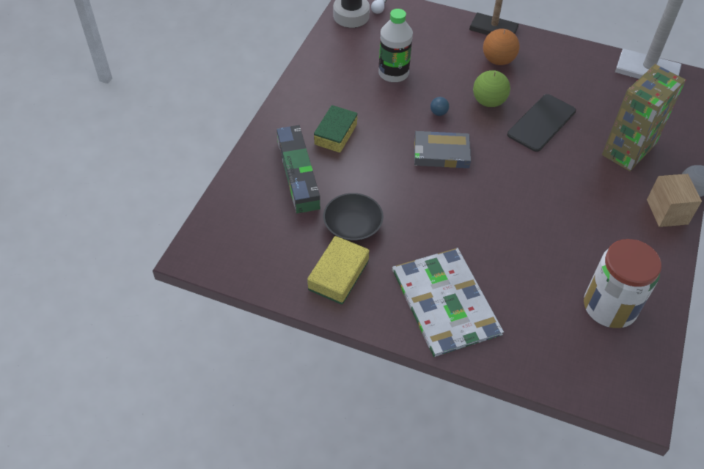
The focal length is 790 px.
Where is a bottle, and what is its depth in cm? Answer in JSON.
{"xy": [395, 47], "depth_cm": 155.9}
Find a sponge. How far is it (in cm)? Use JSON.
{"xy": [338, 270], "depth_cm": 129.8}
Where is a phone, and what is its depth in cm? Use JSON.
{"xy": [541, 122], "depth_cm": 155.2}
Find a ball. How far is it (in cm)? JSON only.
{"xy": [439, 106], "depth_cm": 154.2}
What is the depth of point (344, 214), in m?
1.409
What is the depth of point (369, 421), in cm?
210.0
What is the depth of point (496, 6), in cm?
168.5
